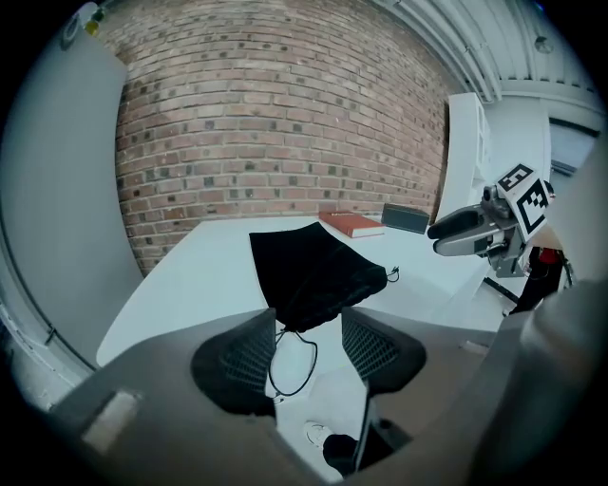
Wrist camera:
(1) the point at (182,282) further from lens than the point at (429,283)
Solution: no
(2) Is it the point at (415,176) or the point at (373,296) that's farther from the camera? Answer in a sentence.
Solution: Comparing the point at (415,176) with the point at (373,296), the object at greater depth is the point at (415,176).
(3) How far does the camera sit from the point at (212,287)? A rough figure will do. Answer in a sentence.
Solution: Measured from the camera, the point at (212,287) is 22 cm away.
